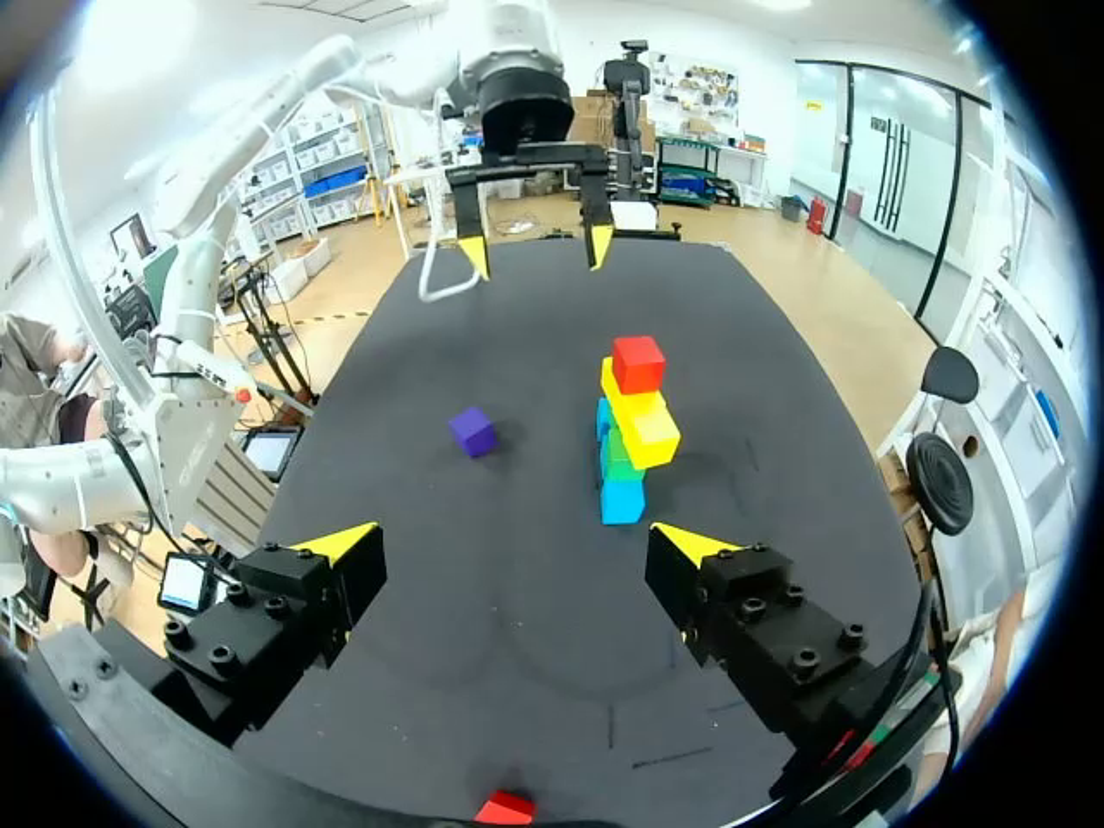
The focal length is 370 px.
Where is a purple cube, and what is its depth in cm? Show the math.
Position in the image: (473, 430)
Opposite edges: (464, 411), (485, 453)
Size in the image = √((485 - 464)² + (453 - 411)²) = 47 px
Actual size ≈ 4.4 cm
Depth = focal length · actual size / size in the image = 370 · 4.4 / 47 = 34.6 cm
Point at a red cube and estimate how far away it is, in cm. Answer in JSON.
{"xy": [639, 357], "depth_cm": 24.7}
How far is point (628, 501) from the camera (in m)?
0.266
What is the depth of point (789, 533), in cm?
25.0
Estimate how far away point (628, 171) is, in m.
2.110
